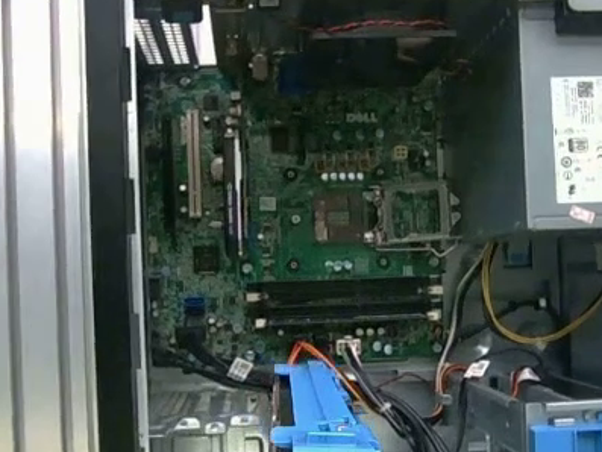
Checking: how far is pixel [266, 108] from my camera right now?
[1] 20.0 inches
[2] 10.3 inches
1
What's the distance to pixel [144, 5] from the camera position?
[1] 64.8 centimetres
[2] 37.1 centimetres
2
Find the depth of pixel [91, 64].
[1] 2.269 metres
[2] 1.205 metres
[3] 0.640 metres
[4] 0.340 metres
4
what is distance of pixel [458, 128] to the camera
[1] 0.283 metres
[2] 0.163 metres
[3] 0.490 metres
3
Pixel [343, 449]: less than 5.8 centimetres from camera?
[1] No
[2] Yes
1
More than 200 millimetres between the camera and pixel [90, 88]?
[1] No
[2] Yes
2
